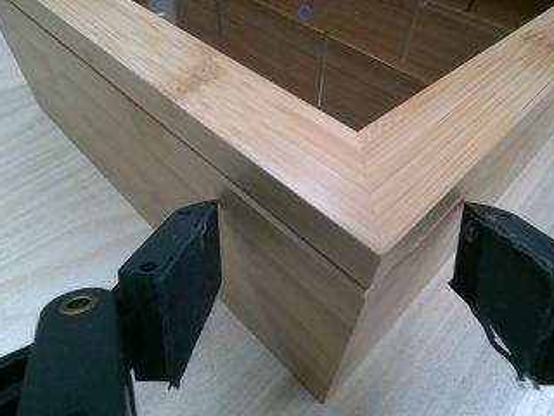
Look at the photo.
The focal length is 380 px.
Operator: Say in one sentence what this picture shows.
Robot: A black two-fingered gripper is positioned around the corner of a light wooden box resting on a pale wood-grain surface.
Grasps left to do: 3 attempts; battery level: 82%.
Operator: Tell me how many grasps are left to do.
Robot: There are 3 attempts left to do.
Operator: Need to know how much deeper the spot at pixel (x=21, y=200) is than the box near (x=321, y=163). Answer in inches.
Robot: 4.5
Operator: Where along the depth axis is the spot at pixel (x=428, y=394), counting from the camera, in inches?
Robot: 5.2
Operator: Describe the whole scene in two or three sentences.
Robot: A light wooden box with a mitred frame around its top sits with one corner pointing towards the camera, and its dark brown interior looks split by thin dividers. Two black gripper fingers with worn edges reach in from the left and right of the corner. The surface underneath is pale with a wood-grain pattern.
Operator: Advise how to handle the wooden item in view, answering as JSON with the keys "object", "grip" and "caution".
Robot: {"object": "wooden box", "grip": "hold it firmly by its flat outer sides and keep it level", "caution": "there is a seam below the top frame, so the lid may open if lifted by the top alone"}
